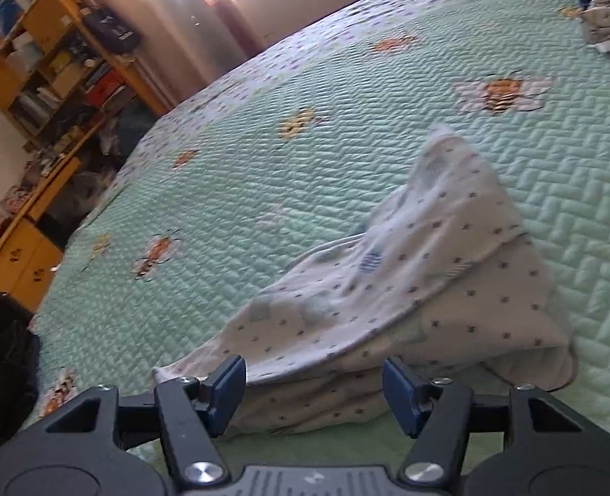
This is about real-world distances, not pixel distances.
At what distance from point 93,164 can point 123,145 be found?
0.881 feet

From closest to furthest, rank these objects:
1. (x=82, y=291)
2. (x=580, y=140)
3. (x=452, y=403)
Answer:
(x=452, y=403), (x=580, y=140), (x=82, y=291)

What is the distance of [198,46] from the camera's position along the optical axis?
85.59 inches

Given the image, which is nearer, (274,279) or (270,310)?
(270,310)

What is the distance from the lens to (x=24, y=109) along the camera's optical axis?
6.676ft

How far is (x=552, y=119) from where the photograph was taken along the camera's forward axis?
318mm

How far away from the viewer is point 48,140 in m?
2.210

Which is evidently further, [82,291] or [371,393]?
[82,291]

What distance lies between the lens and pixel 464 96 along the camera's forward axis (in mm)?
430

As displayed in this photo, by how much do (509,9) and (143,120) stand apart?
226.8 cm

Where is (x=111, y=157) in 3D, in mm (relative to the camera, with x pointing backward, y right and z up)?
(-2321, -1342, 646)

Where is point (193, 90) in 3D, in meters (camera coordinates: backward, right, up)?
(-2.298, -0.753, 1.062)

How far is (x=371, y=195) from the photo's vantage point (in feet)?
1.268

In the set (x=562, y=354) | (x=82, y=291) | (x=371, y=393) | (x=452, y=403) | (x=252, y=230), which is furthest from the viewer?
(x=82, y=291)

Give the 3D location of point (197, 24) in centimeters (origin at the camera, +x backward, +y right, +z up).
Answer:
(-209.1, -71.6, 148.2)

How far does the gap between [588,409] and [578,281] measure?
90 millimetres

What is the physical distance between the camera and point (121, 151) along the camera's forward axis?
2.315 metres

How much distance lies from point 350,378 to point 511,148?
27.0 centimetres

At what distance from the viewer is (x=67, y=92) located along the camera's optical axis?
2.026 metres

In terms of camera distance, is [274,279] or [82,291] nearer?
[274,279]

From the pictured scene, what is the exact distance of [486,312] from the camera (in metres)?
0.194

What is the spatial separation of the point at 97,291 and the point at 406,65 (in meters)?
0.722

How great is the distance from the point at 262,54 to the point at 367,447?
5.403 ft
